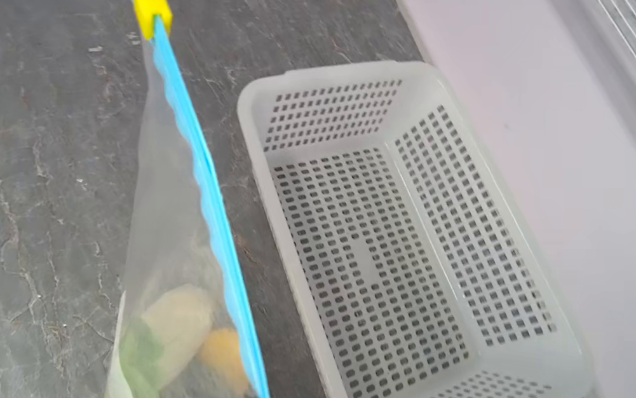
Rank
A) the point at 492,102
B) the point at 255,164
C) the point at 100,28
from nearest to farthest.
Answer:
1. the point at 255,164
2. the point at 100,28
3. the point at 492,102

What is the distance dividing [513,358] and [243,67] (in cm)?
43.6

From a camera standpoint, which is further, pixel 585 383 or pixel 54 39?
pixel 54 39

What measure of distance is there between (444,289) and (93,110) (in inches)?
17.33

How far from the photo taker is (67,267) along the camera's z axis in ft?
1.23

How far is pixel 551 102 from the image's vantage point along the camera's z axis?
571 mm

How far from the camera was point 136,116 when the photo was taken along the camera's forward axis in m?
0.46

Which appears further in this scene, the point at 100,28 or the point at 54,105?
the point at 100,28

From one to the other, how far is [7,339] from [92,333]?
6.7 cm

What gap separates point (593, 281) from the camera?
56.1 centimetres

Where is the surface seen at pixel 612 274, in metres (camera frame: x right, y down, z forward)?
(0.333, 0.081, 0.543)

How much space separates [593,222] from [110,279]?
1.784 ft

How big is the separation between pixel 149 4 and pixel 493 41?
600 millimetres

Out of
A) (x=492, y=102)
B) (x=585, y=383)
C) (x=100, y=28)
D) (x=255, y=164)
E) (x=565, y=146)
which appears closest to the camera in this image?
(x=255, y=164)

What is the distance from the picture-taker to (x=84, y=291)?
0.37 m

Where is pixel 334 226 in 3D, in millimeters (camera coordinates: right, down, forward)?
(16, 28, 496)

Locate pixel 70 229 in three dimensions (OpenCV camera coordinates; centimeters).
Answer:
(-23.9, 2.8, 38.6)

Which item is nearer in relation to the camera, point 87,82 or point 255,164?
point 255,164

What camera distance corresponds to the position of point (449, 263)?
0.52 m

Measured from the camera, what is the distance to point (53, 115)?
421 millimetres

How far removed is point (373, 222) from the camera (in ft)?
1.72

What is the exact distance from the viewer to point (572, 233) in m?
0.57

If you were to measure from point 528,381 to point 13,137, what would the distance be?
552 millimetres
